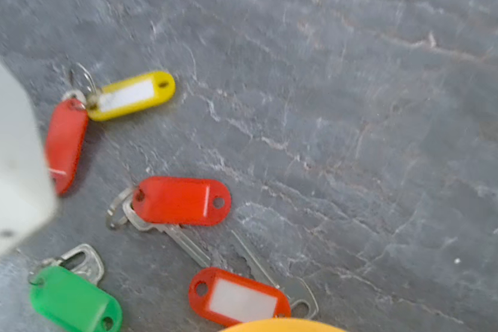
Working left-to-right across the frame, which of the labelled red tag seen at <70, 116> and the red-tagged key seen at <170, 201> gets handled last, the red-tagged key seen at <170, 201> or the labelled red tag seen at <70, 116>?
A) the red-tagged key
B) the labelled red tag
A) the red-tagged key
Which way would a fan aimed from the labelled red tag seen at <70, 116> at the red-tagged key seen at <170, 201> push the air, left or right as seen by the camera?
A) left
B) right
B) right
